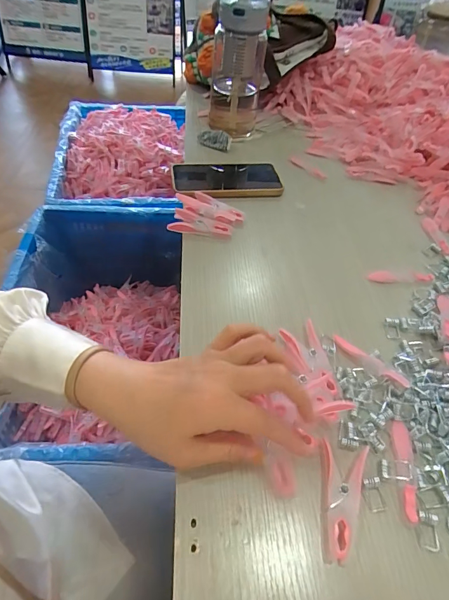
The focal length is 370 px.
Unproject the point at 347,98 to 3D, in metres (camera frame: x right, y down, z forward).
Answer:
(0.233, -0.383, 0.694)

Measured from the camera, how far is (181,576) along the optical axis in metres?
0.245

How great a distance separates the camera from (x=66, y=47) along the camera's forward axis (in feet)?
7.543

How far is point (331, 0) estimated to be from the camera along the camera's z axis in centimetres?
218.2

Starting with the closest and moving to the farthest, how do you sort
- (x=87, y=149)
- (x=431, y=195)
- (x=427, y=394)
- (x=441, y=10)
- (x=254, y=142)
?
(x=427, y=394), (x=431, y=195), (x=254, y=142), (x=441, y=10), (x=87, y=149)

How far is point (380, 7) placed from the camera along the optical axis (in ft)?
6.673

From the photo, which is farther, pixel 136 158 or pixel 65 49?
pixel 65 49

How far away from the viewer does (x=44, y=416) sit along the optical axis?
0.808 m

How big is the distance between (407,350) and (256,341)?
180 millimetres

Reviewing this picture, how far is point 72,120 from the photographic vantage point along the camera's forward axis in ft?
4.188

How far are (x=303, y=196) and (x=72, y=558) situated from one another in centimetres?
52.9

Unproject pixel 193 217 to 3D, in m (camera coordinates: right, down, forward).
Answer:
(-0.040, -0.104, 0.462)

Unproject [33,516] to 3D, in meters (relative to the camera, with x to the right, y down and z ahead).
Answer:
(-0.191, 0.215, 0.376)

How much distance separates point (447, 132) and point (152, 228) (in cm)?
71.6

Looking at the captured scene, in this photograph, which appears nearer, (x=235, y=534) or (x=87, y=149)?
(x=235, y=534)

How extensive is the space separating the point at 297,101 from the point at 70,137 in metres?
0.847

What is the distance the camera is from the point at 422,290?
1.406 feet

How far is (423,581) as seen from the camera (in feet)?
0.845

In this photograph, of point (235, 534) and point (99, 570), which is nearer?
point (235, 534)

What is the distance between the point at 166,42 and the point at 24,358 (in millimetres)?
2598

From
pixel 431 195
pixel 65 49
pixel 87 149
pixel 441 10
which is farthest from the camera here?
pixel 65 49

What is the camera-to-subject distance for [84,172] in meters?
1.122

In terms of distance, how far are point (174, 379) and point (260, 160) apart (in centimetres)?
43.2
